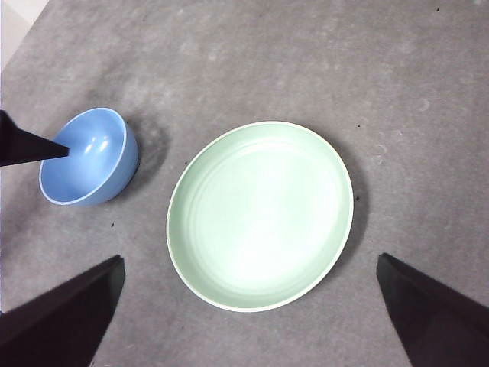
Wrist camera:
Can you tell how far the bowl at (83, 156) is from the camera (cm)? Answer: It's 48.6cm away.
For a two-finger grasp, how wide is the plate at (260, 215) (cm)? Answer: Around 19.1cm across.
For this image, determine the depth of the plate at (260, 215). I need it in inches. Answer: I'd say 14.3in.
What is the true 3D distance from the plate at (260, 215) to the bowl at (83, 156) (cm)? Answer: 28.4cm
